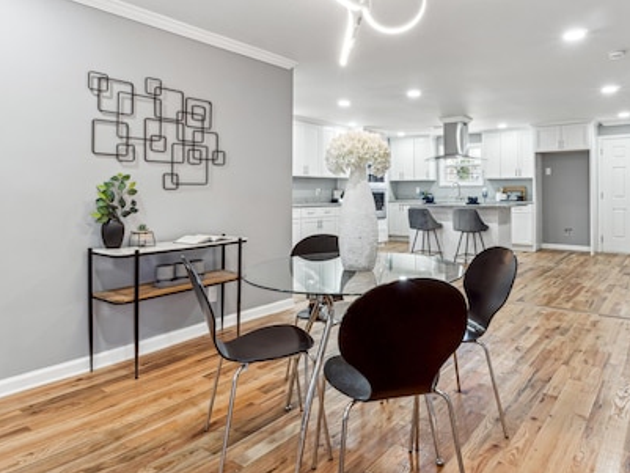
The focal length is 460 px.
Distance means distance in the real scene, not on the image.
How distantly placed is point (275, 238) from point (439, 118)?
4.25 meters

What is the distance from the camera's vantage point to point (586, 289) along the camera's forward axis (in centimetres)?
484

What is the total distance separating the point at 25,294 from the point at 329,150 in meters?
1.93

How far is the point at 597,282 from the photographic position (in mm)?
5213

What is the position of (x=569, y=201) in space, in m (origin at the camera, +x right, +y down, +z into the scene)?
(4.56, -0.62, 7.75)

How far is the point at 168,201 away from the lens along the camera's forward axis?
3.47 meters

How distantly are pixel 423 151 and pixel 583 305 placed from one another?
5409 mm

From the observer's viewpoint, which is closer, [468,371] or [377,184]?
[468,371]

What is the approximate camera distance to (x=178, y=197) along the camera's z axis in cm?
352

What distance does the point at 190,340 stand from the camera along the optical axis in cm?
372

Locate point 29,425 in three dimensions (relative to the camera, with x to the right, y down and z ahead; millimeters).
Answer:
(-1349, 891, 2519)

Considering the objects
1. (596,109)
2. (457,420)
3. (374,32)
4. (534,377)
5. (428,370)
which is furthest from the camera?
(596,109)

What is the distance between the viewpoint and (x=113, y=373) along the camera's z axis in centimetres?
314

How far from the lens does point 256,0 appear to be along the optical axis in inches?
114

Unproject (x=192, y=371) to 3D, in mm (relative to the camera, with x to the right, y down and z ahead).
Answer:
(-740, 828, 3105)

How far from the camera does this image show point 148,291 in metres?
3.14

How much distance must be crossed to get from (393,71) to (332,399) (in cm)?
324

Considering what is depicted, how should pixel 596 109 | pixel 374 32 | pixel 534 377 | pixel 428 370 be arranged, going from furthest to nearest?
pixel 596 109 > pixel 374 32 > pixel 534 377 > pixel 428 370

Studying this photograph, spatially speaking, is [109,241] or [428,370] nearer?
[428,370]

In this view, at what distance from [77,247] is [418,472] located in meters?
2.35

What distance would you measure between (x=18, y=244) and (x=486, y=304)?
8.39 feet

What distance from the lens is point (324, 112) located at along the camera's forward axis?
22.8 ft

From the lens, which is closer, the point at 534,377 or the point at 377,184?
the point at 534,377
